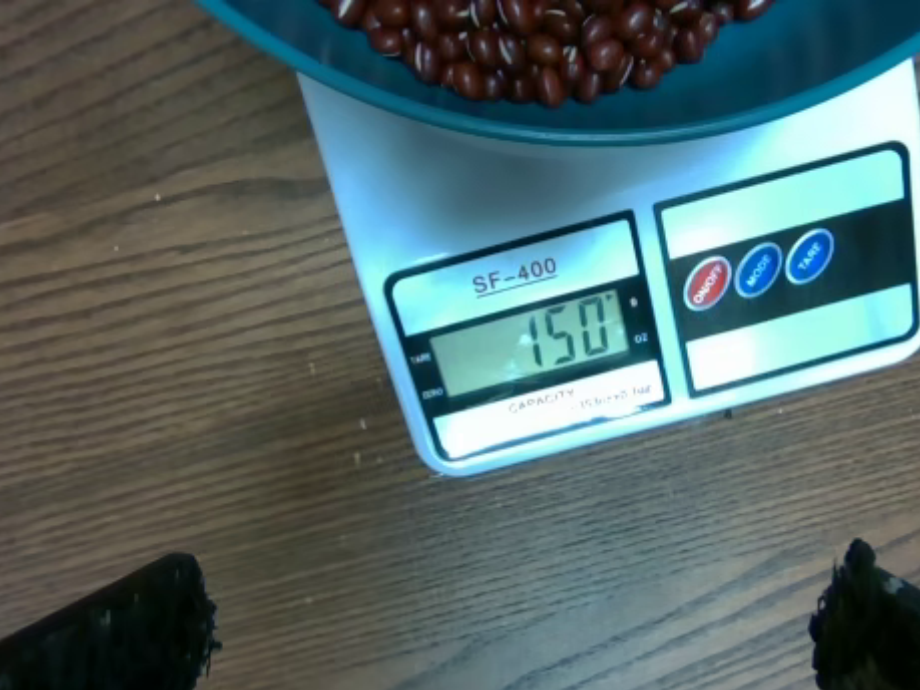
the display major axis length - 0.05 meters.
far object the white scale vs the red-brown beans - The white scale.
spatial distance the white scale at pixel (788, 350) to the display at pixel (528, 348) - 0.07 meters.
